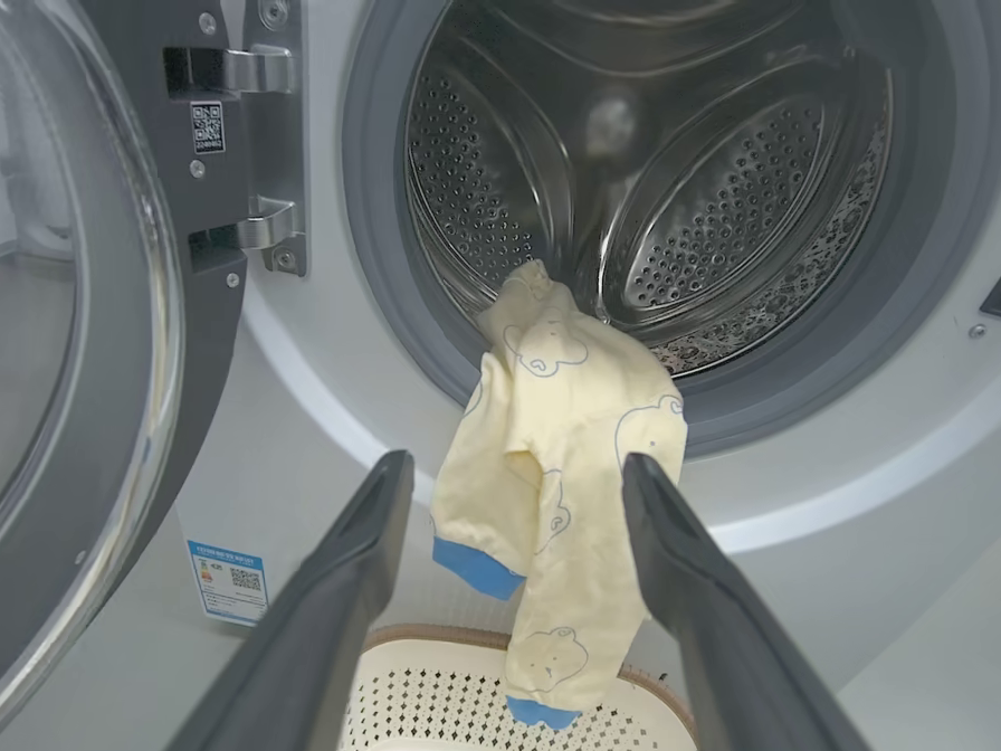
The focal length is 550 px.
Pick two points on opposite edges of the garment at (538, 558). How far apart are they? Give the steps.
Physical size ≈ 29.6 cm
Opposite edges: (507, 694), (594, 319)
Size in the image = √((594 − 507)² + (694 − 319)²) = 385 px
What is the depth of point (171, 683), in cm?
49.4
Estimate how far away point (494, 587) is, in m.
0.377
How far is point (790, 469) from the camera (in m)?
0.369
